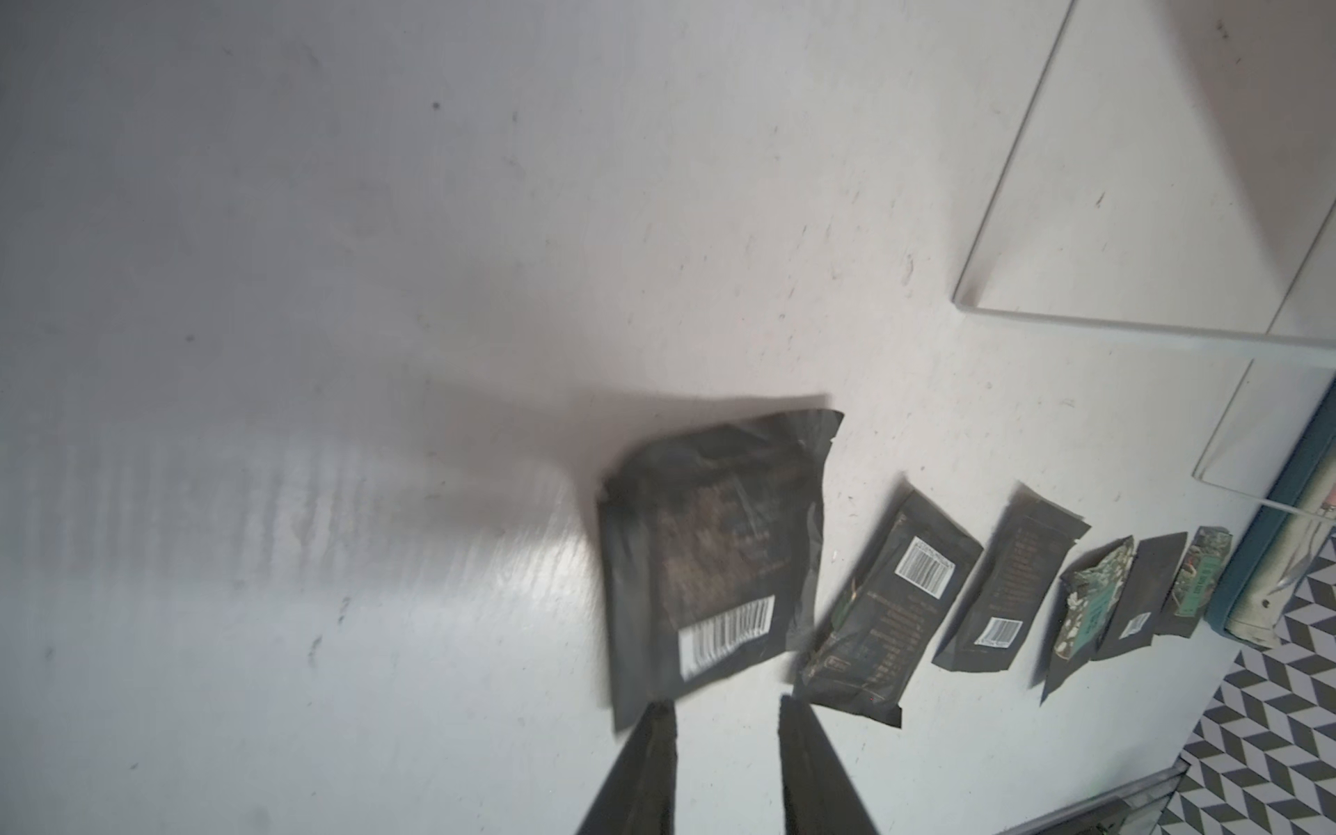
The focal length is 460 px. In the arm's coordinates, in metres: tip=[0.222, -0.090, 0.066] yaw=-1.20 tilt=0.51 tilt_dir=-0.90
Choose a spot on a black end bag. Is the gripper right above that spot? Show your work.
Black end bag: pixel (715, 550)
Going straight down, the gripper lands at: (623, 581)
Gap right in the picture ≈ 0.030 m
Gap up in the picture ≈ 0.001 m
Picture right, in the arm's axes = (cos(yaw), sin(yaw)) = (cos(-1.20), sin(-1.20)) = (0.362, -0.932)
Picture up, in the arm's axes = (-sin(yaw), cos(yaw)) = (0.932, 0.362)
Move = gap right · picture right + gap up · picture up = 0.030 · (0.362, -0.932) + 0.001 · (0.932, 0.362) = (0.012, -0.028) m
Goal = tip + move = (0.222, -0.090) + (0.012, -0.028) = (0.234, -0.118) m
Length of the move = √(0.012² + (-0.028)²) = 0.030 m
Lined up (within 0.02 m)? 0.030 ≥ 0.02, so no
